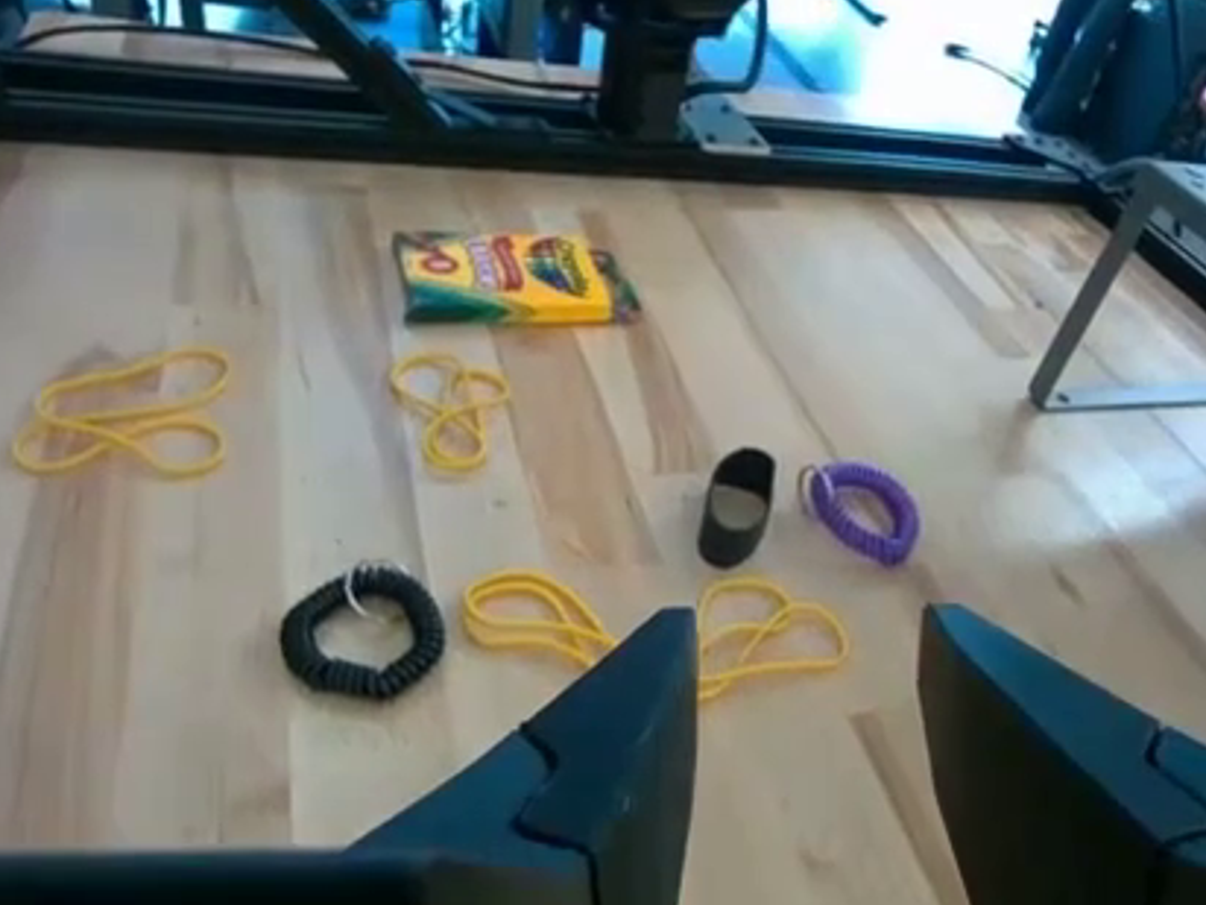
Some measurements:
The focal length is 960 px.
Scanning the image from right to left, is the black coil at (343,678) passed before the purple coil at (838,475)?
No.
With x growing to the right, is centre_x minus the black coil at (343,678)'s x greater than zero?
Yes.
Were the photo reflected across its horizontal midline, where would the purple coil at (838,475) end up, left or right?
Right.
